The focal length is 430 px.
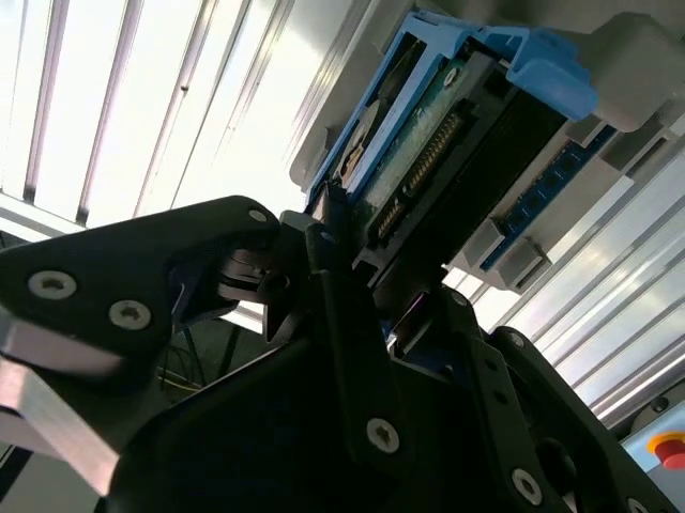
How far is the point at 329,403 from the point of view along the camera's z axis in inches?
2.75

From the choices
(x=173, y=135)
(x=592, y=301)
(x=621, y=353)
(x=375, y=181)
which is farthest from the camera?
(x=621, y=353)

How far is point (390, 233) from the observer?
0.383 feet

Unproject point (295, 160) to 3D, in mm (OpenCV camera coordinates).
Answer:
(-31, -66, 300)

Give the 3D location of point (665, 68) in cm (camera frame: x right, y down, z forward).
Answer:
(10.5, -6.0, 13.5)

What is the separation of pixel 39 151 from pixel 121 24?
11.8 cm

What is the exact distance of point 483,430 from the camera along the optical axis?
76 millimetres

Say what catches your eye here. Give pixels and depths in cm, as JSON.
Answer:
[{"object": "disk", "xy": [417, 182], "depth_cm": 11.1}]

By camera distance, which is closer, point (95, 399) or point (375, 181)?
point (95, 399)

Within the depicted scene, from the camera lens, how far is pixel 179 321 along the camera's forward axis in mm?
95

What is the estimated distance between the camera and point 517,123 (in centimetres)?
9.9

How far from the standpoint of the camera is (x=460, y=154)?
0.342 feet

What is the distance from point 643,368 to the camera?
1.359ft

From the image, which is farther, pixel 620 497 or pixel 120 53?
pixel 120 53

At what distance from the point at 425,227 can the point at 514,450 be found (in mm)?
57

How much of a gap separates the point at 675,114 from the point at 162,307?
0.336 meters

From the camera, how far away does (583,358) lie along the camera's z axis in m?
0.409

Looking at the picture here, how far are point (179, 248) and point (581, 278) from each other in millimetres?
363
